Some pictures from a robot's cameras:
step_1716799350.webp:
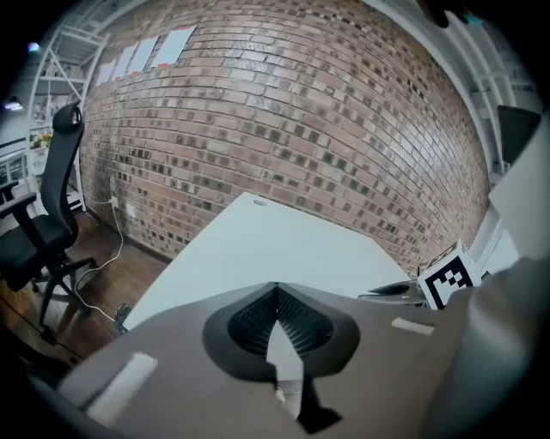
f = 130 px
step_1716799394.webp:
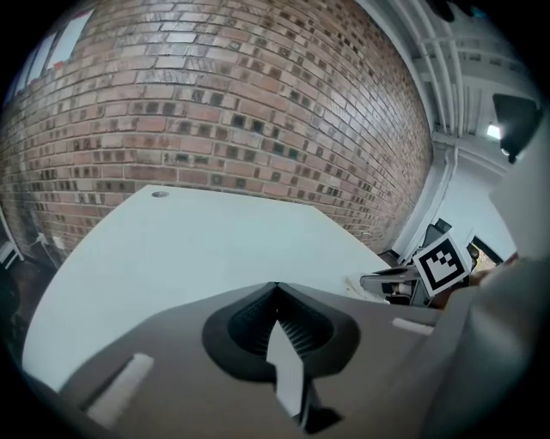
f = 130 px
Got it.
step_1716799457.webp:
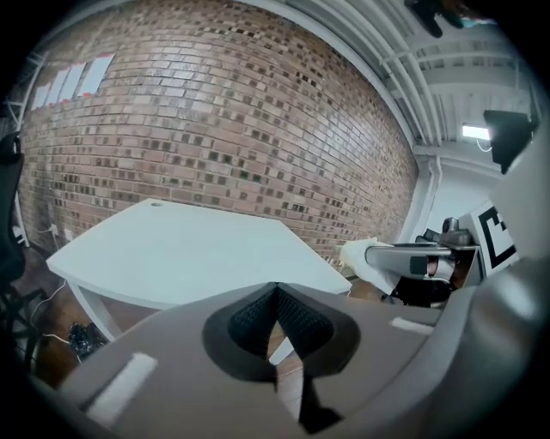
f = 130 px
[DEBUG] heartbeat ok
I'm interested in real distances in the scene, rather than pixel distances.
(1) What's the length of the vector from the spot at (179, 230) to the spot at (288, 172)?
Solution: 26.6 inches.
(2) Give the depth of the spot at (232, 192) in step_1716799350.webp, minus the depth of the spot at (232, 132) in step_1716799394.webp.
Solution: 7.7 inches.
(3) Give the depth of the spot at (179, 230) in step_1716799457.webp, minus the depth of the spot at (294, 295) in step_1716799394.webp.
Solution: 11.6 inches.
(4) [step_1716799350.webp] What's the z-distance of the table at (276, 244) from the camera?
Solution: 12.2 inches.
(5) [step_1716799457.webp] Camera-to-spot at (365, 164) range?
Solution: 41.1 inches.
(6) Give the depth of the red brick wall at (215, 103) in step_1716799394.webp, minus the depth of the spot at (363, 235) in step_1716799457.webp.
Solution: -41.1 inches.
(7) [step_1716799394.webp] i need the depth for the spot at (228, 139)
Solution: 16.9 inches.
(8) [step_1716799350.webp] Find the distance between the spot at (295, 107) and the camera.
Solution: 18.1 inches.
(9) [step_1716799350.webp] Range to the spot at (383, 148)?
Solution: 19.8 inches.
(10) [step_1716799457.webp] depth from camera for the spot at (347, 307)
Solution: 2.4 inches.
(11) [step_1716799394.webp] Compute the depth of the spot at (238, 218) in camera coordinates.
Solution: 14.0 inches.
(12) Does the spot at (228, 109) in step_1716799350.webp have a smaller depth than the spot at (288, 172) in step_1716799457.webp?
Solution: Yes.
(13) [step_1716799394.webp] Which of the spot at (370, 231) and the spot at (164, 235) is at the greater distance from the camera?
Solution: The spot at (370, 231).
